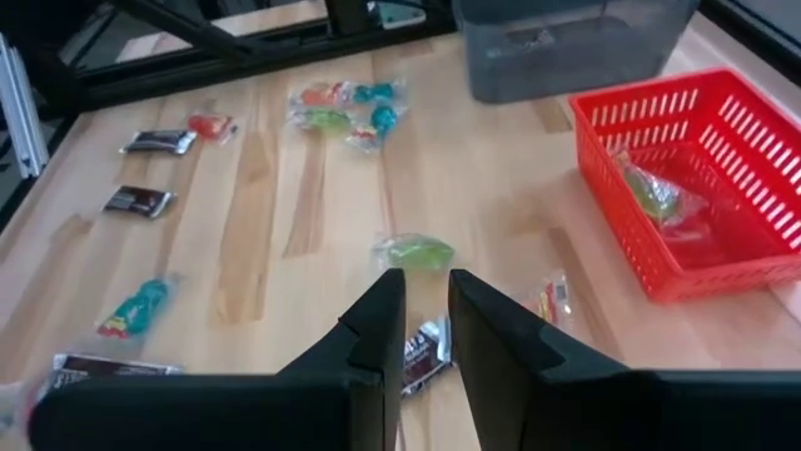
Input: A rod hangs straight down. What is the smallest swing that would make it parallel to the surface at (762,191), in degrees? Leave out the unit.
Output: 12
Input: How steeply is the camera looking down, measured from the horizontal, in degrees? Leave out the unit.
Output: 51
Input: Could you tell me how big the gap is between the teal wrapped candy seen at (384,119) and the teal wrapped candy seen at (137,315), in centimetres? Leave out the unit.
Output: 20.9
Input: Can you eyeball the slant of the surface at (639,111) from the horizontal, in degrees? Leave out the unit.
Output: 78
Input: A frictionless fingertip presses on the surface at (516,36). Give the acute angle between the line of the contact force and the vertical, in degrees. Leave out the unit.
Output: 86
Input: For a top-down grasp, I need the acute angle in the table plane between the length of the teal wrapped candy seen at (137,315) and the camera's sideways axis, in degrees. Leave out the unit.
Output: 68
